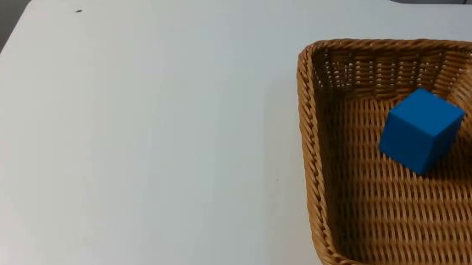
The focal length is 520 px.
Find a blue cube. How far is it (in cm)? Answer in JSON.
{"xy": [421, 130], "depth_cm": 47.1}
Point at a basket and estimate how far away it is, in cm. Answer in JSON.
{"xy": [315, 175], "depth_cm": 44.6}
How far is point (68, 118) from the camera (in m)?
0.603
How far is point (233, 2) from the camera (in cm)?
74.9
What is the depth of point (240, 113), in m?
0.595
